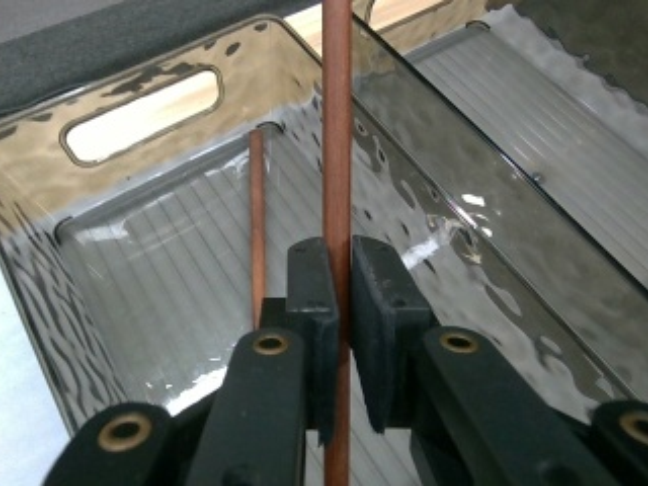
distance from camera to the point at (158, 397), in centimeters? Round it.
Looks like 20 cm.
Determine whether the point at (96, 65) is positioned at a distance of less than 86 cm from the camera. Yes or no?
No
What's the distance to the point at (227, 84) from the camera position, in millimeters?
The point at (227, 84) sits about 237 mm away.
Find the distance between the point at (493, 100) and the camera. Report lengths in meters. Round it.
Its depth is about 0.30 m.
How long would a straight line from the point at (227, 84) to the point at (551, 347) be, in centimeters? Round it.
Looks like 20 cm.
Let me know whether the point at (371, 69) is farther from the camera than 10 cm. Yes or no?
Yes
